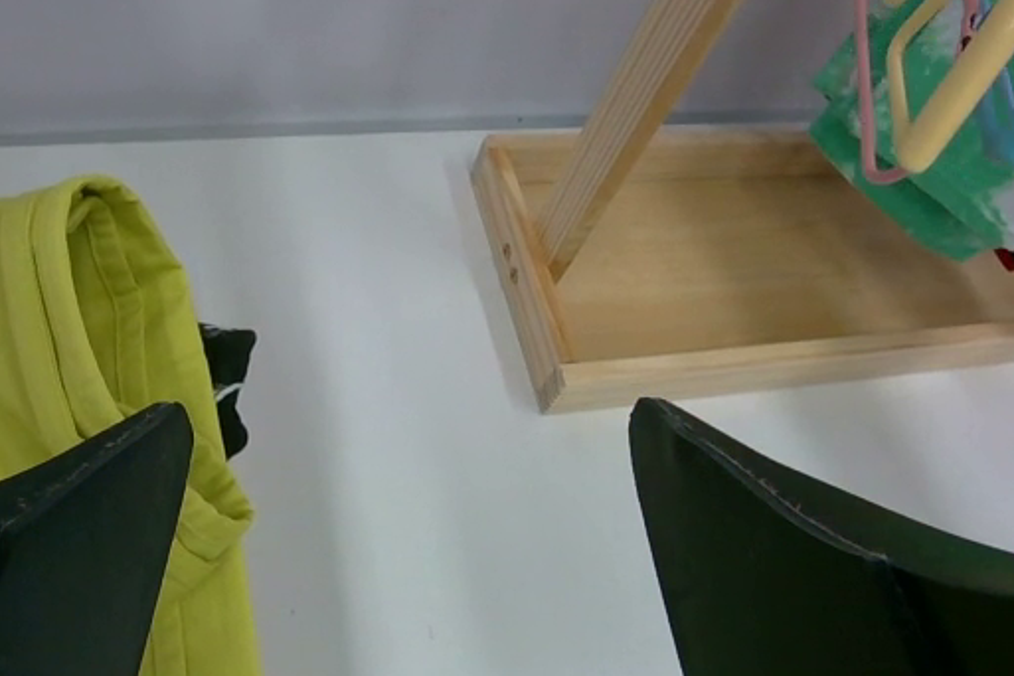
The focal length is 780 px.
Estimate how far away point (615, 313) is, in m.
0.628
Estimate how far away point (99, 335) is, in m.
0.339
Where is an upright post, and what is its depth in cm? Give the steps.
Location: (678, 44)
Opposite edges: (639, 26), (701, 66)
Apparent size = √((701 − 639)² + (66 − 26)²) = 74 px
Physical size ≈ 4.2 cm
Distance = focal length × physical size / apparent size = 780 × 4.2 / 74 = 44.3 cm
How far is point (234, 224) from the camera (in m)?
0.616
